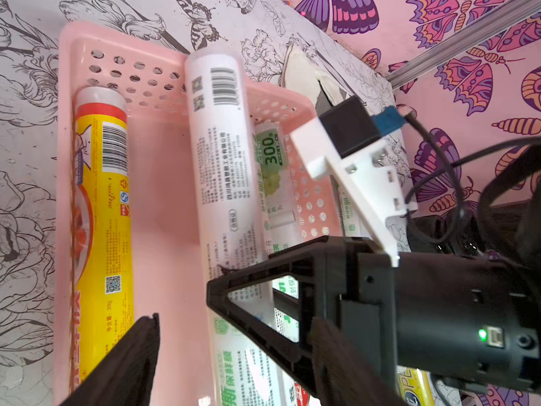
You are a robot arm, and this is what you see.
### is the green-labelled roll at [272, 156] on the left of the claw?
No

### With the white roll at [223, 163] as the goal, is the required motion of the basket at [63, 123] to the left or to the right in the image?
Right

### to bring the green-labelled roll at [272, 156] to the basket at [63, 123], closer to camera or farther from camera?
Closer

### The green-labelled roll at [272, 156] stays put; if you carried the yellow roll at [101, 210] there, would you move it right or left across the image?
Right

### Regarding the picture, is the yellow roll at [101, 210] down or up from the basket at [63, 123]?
Down

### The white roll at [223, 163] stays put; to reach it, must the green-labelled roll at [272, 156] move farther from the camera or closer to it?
Closer

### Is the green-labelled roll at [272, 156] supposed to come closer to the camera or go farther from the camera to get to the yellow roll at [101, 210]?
Closer

